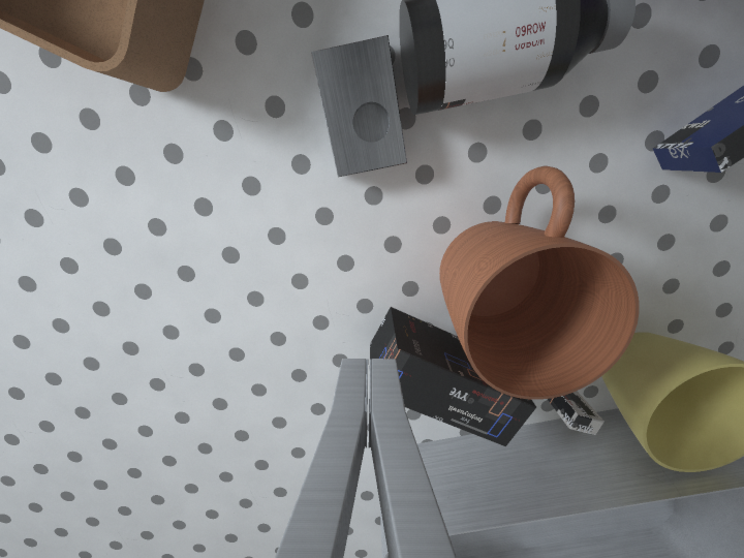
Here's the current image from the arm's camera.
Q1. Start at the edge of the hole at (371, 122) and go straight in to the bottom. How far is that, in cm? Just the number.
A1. 1.0

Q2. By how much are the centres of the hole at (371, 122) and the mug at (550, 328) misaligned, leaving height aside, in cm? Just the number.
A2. 14.2

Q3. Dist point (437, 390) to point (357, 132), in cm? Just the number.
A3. 18.0

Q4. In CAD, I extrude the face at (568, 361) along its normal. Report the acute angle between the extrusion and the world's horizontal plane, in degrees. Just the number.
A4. 2

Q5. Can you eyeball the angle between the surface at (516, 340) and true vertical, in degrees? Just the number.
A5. 5

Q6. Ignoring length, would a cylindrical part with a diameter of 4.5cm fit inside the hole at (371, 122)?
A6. No

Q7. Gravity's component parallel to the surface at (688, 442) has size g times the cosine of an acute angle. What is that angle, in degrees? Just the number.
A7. 11

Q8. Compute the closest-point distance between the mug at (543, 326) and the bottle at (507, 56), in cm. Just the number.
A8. 4.5

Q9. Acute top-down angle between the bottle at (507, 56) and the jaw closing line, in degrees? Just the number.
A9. 12

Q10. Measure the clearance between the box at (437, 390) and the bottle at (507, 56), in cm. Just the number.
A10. 14.0

